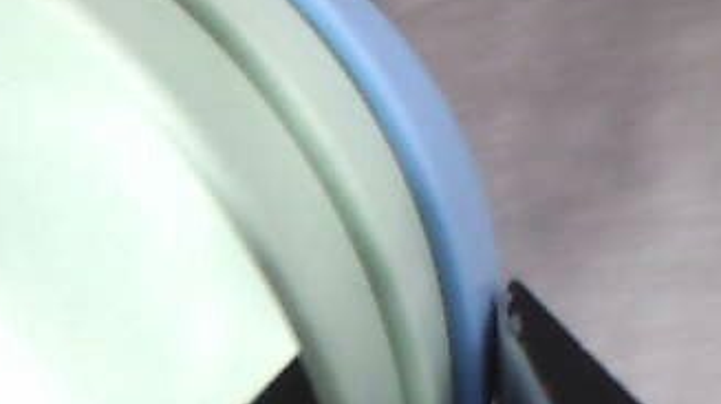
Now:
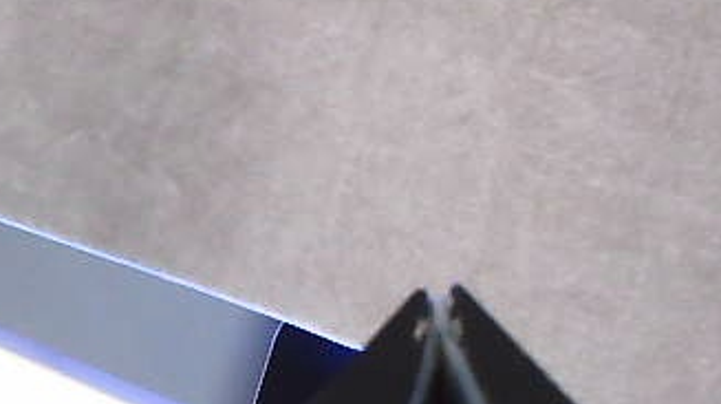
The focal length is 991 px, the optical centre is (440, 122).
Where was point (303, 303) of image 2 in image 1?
out of view
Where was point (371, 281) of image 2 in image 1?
out of view
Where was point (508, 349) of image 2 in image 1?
on the gripper
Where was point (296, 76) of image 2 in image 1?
out of view
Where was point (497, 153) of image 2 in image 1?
out of view
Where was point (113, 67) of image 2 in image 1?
out of view
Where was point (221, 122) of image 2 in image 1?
out of view
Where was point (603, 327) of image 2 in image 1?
out of view
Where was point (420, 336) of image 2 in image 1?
on the gripper
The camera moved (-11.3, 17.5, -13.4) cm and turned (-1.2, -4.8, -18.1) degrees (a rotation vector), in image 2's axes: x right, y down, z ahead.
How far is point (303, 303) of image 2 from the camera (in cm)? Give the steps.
Same point in image 1: out of view, so can't triangulate
Depth ≈ 37.8 cm
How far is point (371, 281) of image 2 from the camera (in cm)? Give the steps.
Same point in image 1: out of view, so can't triangulate
Depth ≈ 36.9 cm
